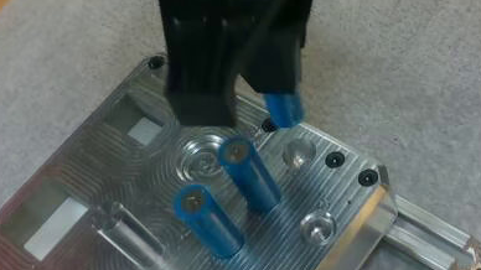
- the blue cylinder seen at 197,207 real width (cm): 1.7
